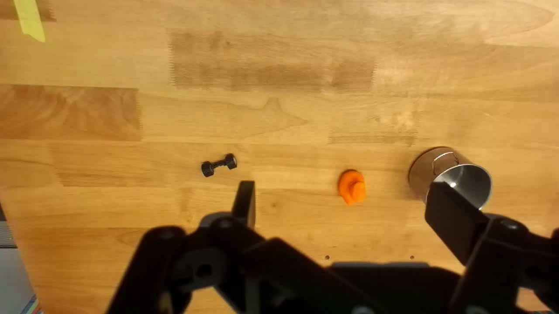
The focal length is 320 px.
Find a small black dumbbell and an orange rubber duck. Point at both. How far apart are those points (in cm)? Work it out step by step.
Small black dumbbell: at (219, 164), depth ≈ 48.0 cm
Orange rubber duck: at (352, 187), depth ≈ 47.9 cm
Offset in the image plane ≈ 20.1 cm
Depth offset = 48.0 − 47.9 = 0.1 cm
Total distance = √(offset in the image plane² + depth offset²) = √(20.1² + 0.1²) = 20.1 cm
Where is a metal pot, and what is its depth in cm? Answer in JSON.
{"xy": [427, 169], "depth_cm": 47.2}
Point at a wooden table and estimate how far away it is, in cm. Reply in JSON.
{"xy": [270, 118], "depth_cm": 45.9}
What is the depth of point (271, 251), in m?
0.092
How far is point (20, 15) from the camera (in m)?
0.386
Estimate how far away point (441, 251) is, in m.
0.589
